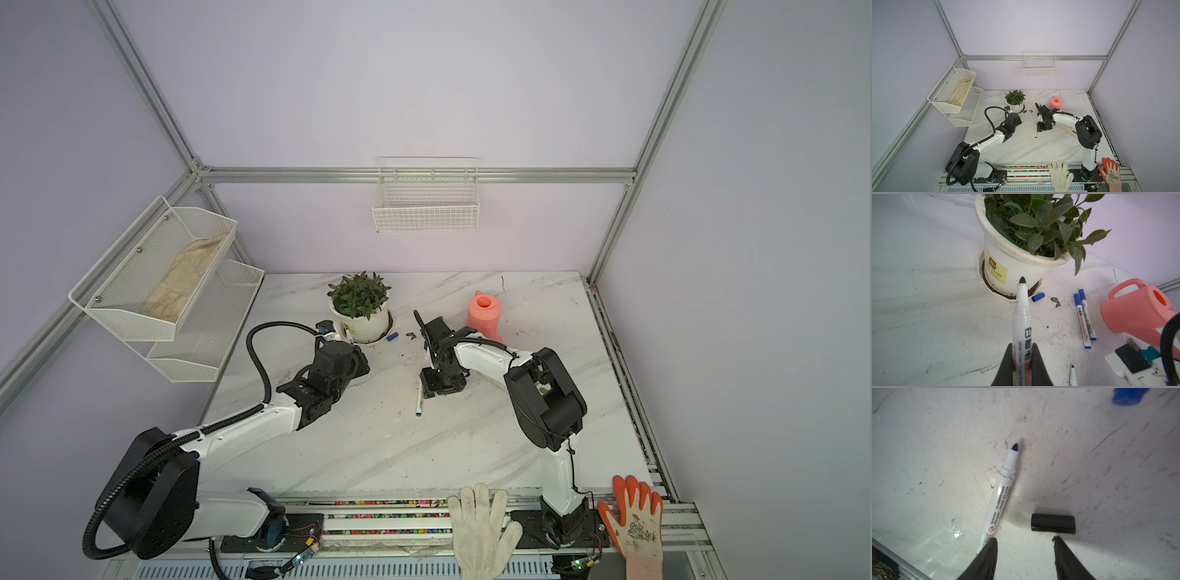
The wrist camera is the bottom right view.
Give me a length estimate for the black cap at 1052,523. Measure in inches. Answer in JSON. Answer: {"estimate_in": 1.4}
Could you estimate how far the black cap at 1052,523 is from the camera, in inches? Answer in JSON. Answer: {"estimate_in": 3.5}
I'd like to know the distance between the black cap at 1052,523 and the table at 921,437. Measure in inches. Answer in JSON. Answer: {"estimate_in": 5.7}
